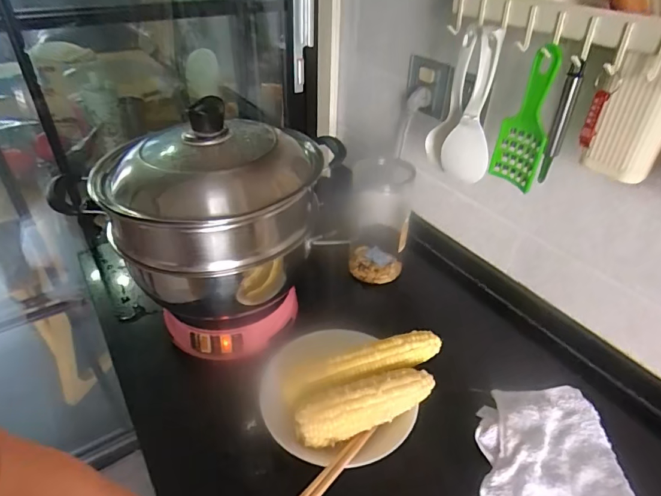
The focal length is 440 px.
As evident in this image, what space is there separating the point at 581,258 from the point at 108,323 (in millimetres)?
720

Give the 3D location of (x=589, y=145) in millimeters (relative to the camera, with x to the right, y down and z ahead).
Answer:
(282, -112, 478)

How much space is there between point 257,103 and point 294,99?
44.5 centimetres

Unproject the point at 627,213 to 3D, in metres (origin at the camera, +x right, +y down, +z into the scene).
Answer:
(0.372, -0.043, 0.549)

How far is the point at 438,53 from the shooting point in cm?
69.5

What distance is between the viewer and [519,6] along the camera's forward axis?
489 millimetres

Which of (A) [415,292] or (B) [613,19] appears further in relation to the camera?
(A) [415,292]

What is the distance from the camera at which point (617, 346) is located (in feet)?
1.98

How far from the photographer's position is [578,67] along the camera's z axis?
451 millimetres

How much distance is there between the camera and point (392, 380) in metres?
0.53

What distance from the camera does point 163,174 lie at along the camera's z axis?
47.5cm

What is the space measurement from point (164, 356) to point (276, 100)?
95.6cm

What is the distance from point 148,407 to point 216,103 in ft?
1.34

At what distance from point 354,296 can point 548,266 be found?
1.158 ft

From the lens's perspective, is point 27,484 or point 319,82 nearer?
point 27,484

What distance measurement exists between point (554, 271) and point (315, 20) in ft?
2.33

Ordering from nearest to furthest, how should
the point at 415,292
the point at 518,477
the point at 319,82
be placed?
the point at 518,477
the point at 415,292
the point at 319,82

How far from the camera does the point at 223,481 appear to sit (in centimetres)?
53.9

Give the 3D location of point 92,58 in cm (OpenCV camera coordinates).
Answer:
(-102.4, -81.5, 188.7)

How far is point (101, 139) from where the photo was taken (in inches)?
43.76

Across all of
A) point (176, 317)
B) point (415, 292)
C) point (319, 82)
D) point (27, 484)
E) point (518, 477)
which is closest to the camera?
point (27, 484)

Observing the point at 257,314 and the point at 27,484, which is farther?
the point at 257,314

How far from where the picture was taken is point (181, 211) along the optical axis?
444mm
